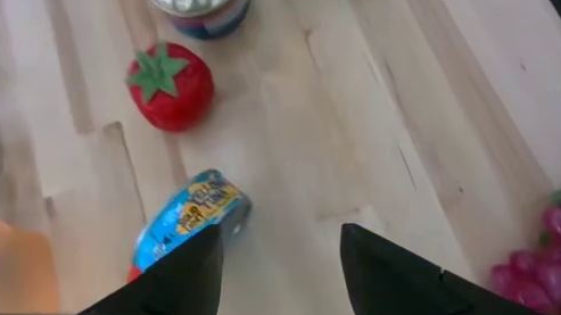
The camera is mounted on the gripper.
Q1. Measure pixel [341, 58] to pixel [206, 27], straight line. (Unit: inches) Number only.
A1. 4.6

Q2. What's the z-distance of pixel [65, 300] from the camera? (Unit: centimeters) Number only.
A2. 28.5

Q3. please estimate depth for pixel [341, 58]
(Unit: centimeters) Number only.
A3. 31.4

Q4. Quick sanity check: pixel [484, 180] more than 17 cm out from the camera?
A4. Yes.

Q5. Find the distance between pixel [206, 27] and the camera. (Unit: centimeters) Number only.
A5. 30.9

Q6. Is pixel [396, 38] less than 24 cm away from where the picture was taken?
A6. No.

